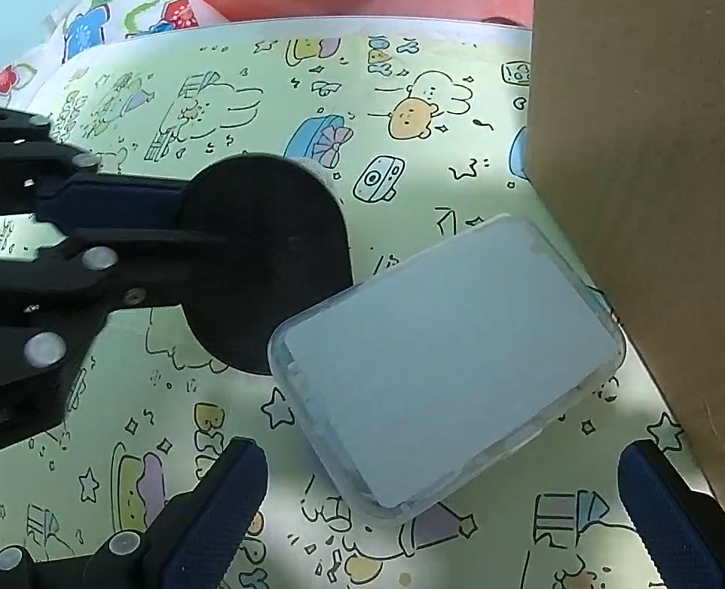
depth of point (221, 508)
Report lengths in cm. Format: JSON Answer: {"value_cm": 8.8}
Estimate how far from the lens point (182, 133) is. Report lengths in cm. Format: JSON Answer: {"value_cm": 21.6}
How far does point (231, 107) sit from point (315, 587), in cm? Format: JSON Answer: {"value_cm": 21.0}
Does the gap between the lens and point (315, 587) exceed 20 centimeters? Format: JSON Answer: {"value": false}
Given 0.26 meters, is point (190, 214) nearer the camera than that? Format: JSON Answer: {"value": true}
